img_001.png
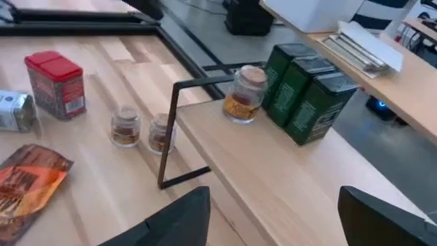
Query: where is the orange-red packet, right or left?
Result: Left
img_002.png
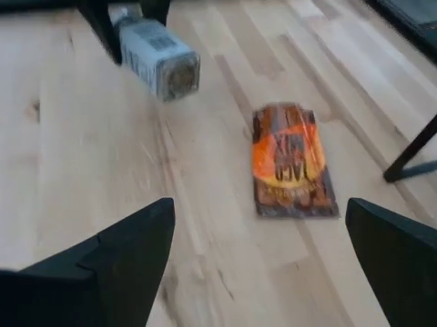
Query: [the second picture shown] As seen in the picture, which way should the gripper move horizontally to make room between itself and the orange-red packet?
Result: Left
